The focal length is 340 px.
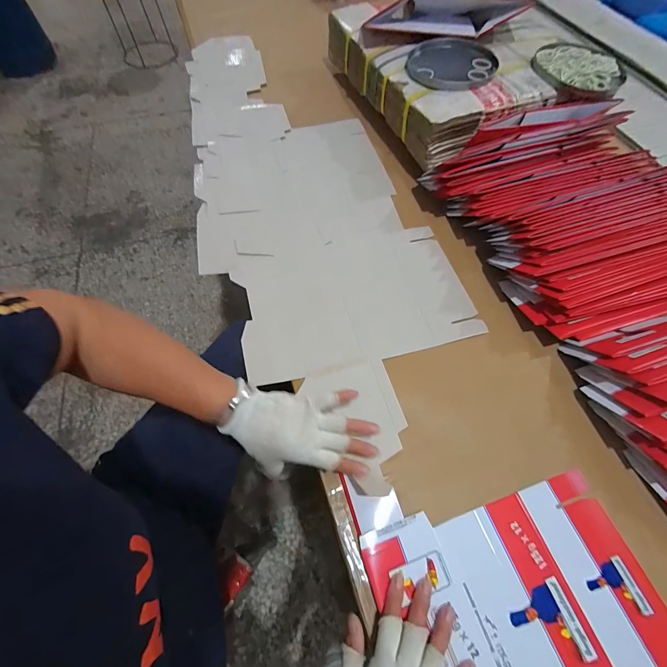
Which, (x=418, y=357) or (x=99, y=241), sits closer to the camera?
(x=418, y=357)

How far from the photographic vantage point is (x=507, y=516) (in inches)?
15.87

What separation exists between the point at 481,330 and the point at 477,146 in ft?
1.057

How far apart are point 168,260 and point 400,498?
1.497 metres

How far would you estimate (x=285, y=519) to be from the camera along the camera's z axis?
1028 mm

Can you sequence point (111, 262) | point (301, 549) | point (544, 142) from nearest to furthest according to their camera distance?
1. point (544, 142)
2. point (301, 549)
3. point (111, 262)

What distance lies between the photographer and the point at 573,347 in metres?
0.491

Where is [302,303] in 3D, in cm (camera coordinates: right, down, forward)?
(-5.0, -4.9, 54.8)

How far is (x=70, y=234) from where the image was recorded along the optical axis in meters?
1.655

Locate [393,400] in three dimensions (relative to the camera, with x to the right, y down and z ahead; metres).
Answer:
(0.084, 0.094, 0.471)

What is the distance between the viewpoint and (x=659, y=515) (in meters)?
0.407

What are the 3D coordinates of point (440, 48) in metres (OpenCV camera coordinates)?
(0.211, -0.564, 0.668)

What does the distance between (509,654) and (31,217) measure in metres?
2.359

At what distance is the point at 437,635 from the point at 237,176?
0.772m

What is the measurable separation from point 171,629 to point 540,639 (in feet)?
1.218

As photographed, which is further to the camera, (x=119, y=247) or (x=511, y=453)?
(x=119, y=247)

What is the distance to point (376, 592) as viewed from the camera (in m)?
0.354

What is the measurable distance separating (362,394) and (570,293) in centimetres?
32.1

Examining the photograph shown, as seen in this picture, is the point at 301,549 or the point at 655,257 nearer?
the point at 655,257

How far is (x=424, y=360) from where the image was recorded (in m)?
0.501

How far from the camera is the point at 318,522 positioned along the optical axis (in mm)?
1025

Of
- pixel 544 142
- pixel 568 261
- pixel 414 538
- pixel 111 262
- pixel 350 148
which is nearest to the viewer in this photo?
pixel 414 538

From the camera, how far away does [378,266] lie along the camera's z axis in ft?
1.931
